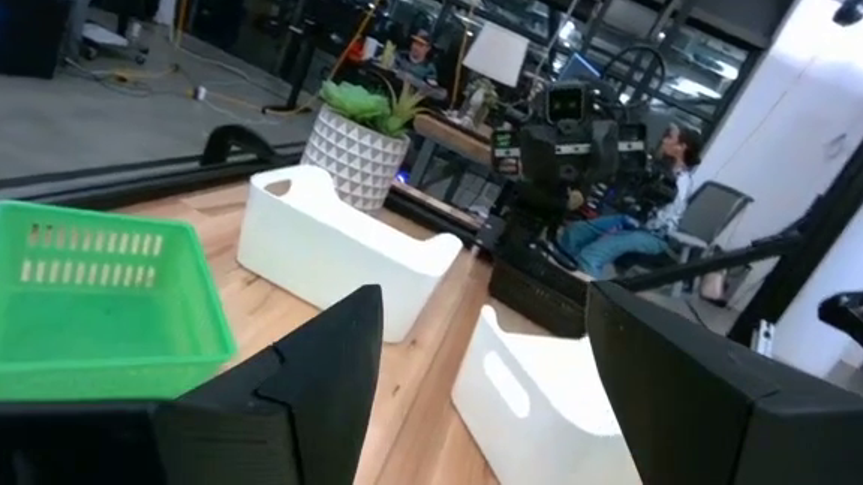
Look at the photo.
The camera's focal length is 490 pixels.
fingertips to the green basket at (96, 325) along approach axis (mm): 171
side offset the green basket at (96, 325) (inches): left 9.1
